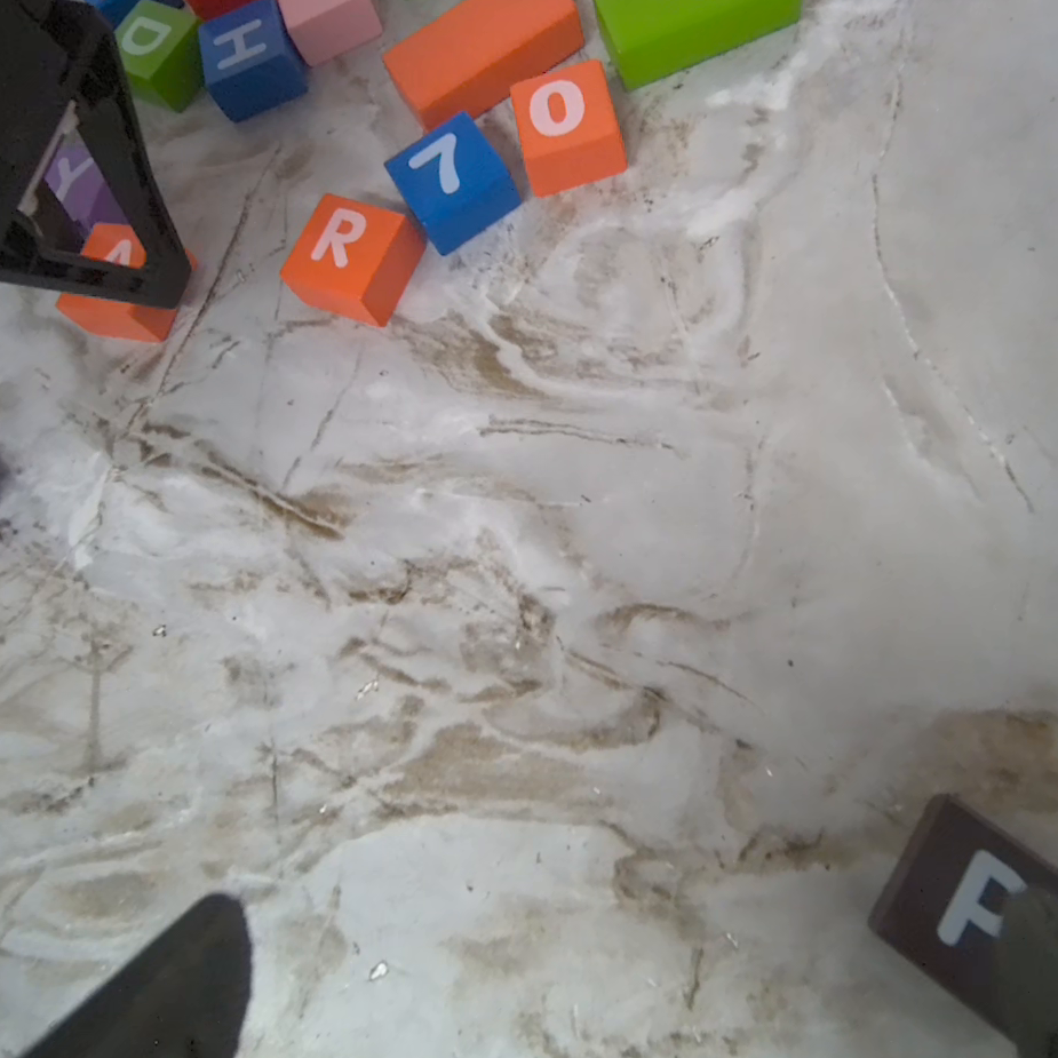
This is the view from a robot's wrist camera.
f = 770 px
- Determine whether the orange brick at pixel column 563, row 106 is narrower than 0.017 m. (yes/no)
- no
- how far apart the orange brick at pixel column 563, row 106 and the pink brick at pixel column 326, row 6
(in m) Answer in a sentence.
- The distance is about 0.100 m.
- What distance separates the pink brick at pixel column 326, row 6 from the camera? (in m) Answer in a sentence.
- The pink brick at pixel column 326, row 6 sits about 0.260 m away.
